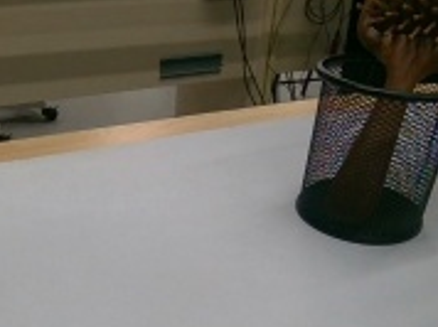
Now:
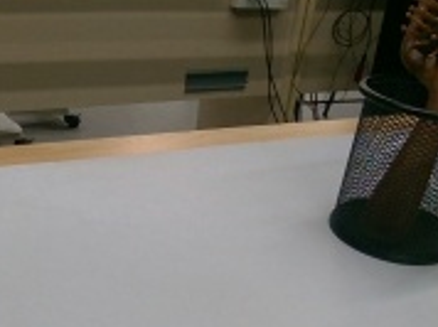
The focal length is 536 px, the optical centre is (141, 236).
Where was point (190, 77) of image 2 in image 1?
[165, 63]
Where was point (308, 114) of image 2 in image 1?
[286, 94]
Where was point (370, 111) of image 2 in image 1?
[329, 92]
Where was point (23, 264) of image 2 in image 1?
out of view
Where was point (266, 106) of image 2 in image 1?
[243, 89]
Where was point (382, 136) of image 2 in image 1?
[344, 117]
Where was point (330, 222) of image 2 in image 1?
[297, 206]
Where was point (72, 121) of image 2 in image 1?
[50, 114]
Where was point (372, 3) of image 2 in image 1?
out of view
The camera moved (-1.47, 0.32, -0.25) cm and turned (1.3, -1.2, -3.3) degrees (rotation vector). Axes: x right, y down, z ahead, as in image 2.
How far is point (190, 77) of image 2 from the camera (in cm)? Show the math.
Match in image 1: (165, 63)
Lens distortion: small
With the camera's turn undone = (165, 63) rotated by (-1.3, 1.2, 3.3) degrees = (186, 78)
Parallax in x = 186 - 190 = -4 px, too small to triangulate
Estimated depth ~ 159.8 cm
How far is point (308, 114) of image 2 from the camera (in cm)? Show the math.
Match in image 1: (286, 94)
Lens distortion: small
With the camera's turn undone = (286, 94) rotated by (-1.3, 1.2, 3.3) degrees = (305, 115)
Parallax in x = 305 - 308 = -3 px, too small to triangulate
Estimated depth ~ 179.7 cm
